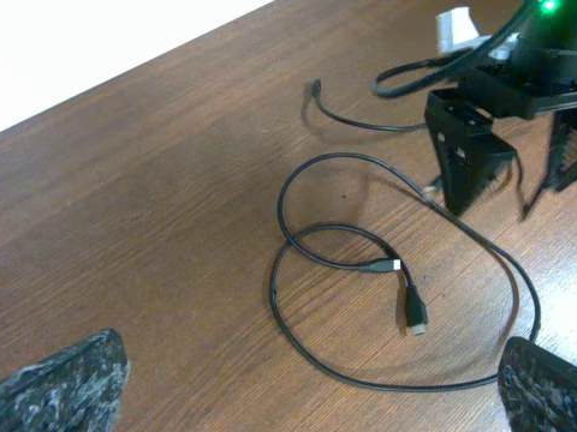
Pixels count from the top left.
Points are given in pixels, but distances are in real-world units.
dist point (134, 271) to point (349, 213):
24.3 centimetres
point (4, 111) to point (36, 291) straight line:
23.5 centimetres
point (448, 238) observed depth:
43.8 centimetres
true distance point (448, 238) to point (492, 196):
8.7 centimetres
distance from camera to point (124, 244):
43.9 centimetres
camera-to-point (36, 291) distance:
41.5 centimetres
